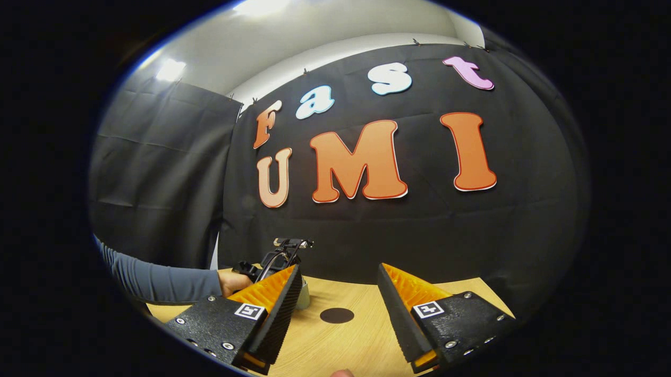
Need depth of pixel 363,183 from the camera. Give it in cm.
55.2 cm
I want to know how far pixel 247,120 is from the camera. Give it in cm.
107.6 cm
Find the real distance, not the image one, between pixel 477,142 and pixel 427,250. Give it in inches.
15.9 in
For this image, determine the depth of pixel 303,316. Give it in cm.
32.4 cm
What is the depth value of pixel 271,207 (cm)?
79.5 cm
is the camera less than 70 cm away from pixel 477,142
yes
